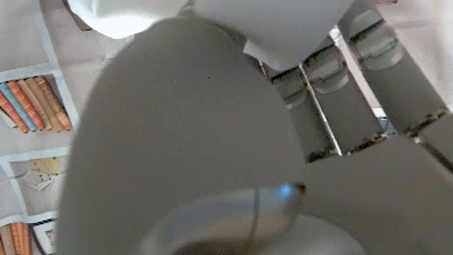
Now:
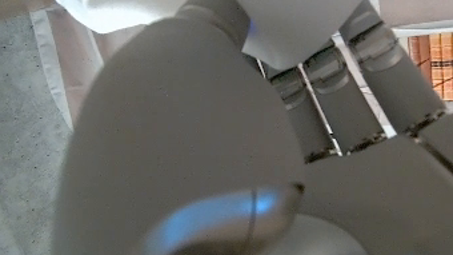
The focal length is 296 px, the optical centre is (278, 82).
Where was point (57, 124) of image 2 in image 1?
out of view
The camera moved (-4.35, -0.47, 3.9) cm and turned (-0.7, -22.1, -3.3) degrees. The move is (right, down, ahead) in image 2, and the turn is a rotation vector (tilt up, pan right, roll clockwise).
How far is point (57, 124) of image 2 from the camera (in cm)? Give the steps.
Same point in image 1: out of view, so can't triangulate
Depth by eye ≈ 89.9 cm
